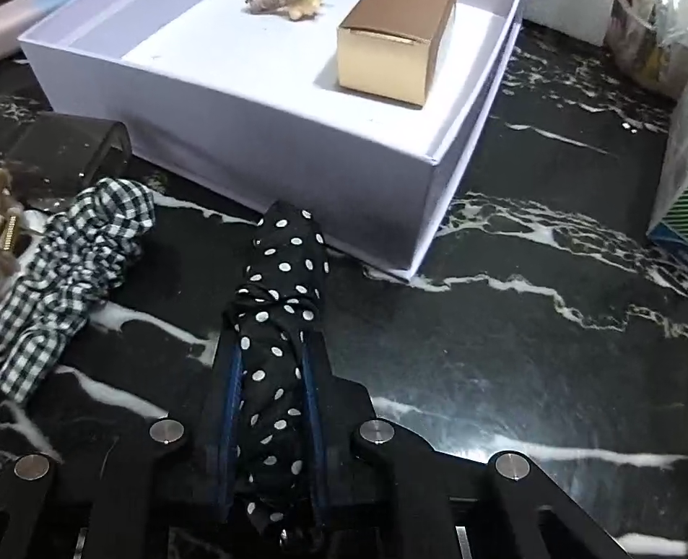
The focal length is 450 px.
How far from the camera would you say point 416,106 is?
205 mm

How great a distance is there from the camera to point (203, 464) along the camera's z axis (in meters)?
0.070

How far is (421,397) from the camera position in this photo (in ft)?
0.467

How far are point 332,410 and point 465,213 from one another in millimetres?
119

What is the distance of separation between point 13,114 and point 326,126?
9.32 inches

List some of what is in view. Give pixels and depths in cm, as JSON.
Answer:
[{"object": "checked scrunchie", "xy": [79, 255], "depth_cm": 14.1}, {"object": "open lilac gift box", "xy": [252, 110], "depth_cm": 13.0}, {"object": "black polka-dot scrunchie", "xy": [281, 305], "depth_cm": 11.5}]

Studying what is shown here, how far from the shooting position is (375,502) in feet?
0.221

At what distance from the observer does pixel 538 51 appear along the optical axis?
0.243m

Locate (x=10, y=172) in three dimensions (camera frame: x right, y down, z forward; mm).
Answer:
(-134, -41, 140)

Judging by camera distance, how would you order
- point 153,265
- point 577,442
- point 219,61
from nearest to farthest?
point 577,442 < point 153,265 < point 219,61

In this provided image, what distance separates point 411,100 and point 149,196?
12.9cm

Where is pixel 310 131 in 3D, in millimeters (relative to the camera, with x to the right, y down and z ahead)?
(-9, -44, 126)

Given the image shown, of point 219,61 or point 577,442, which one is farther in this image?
point 219,61

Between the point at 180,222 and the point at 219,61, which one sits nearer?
the point at 180,222

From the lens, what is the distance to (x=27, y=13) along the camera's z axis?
0.766ft

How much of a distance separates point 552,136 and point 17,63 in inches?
14.85

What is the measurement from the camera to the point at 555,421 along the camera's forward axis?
0.137 meters

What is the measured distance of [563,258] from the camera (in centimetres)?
16.8
